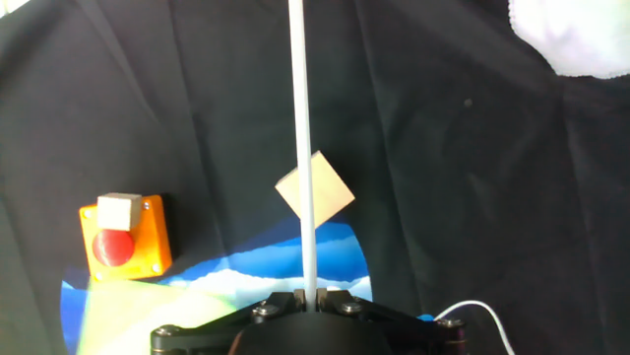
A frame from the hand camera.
- Find the distance between point (320,182) and the camera.
(a) 0.455 meters
(b) 0.887 meters
(c) 1.729 meters
- a
- Find the distance between point (27,16) and the camera.
(a) 0.486 meters
(b) 1.418 meters
(c) 0.830 meters
(d) 2.423 meters
- a
- Find the distance between point (126,288) and the camera.
(a) 0.175 meters
(b) 0.298 meters
(c) 0.868 meters
(d) 0.509 meters
- d
- Find the distance between point (318,168) and the camera.
(a) 0.900 meters
(b) 0.454 meters
- b
- Find the distance between point (328,72) and the camera.
(a) 0.804 meters
(b) 0.503 meters
(c) 0.315 meters
- b
